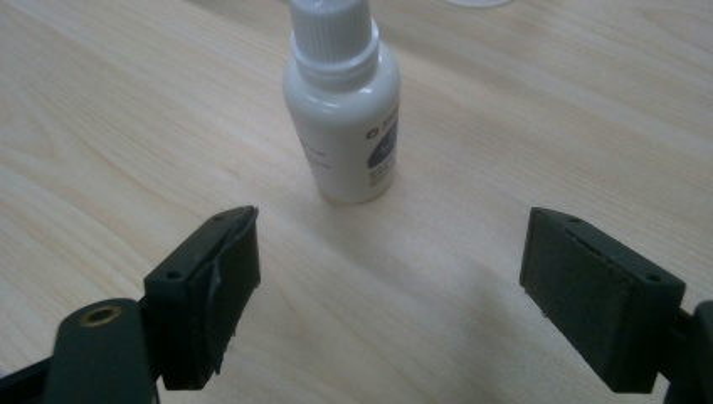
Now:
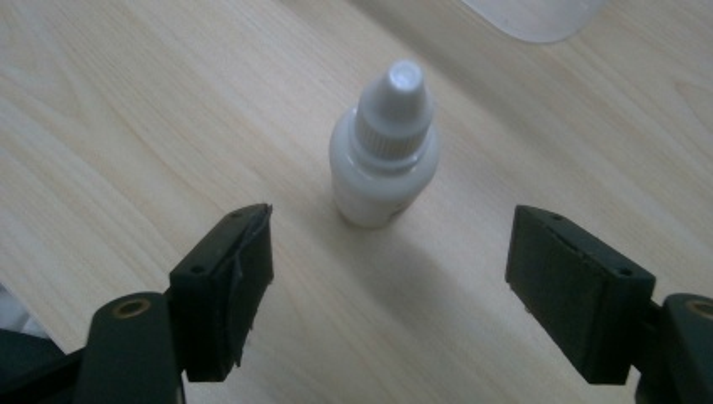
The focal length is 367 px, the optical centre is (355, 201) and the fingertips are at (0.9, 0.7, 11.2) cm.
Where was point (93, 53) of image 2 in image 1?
[65, 98]
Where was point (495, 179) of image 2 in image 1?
[482, 132]
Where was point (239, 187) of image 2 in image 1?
[217, 192]
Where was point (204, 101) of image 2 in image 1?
[173, 119]
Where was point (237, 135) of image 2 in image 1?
[210, 142]
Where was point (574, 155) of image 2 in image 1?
[559, 94]
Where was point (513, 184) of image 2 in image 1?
[502, 133]
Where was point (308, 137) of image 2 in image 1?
[280, 130]
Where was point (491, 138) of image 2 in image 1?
[468, 95]
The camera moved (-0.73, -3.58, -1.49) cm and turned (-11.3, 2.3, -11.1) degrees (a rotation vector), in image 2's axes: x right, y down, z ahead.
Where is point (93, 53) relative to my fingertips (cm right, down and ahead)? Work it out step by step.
In image 1: (65, 98)
Lens distortion: small
Corrected for the turn = (65, 98) rotated by (11.3, -2.3, 11.1) degrees = (46, -56)
Parallax in y = -56 - 53 = -109 px
Pixels from centre = -56 - 201 = -257 px
Depth = (focal length * move down - pixels from centre * move ahead) / parallax = (367 * (-3.58) - (-257) * (-1.49)) / (-109) = (-1313.86 - 382.93) / (-109) = -1696.79 / (-109) = 15.6 cm
Right of the camera ~ -11.3 cm
Down from the camera ~ -6.4 cm
Offset = (right, down, depth) - fingertips = (-11.3, -6.4, 15.6) - (0.9, 0.7, 11.2) = (-12.2, -7.1, 4.4) cm
Is that point where the fingertips would close? no
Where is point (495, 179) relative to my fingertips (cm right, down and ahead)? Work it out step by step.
In image 1: (482, 132)
Lens distortion: small
Corrected for the turn = (482, 132) rotated by (11.3, -2.3, 11.1) degrees = (490, 81)
Parallax in y = 81 - 179 = -98 px
Pixels from centre = 81 - 201 = -120 px
Depth = (focal length * move down - pixels from centre * move ahead) / parallax = (367 * (-3.58) - (-120) * (-1.49)) / (-98) = (-1313.86 - 178.8) / (-98) = -1492.66 / (-98) = 15.2 cm
Right of the camera = (x - centre x) * depth / focal length = (495 - 355) * 15.2 / 367 = 5.8 cm
Down from the camera = (y - centre y) * depth / focal length = (179 - 201) * 15.2 / 367 = -0.9 cm
Offset = (right, down, depth) - fingertips = (5.8, -0.9, 15.2) - (0.9, 0.7, 11.2) = (4.9, -1.6, 4.0) cm
Is that point where the fingertips would close? no
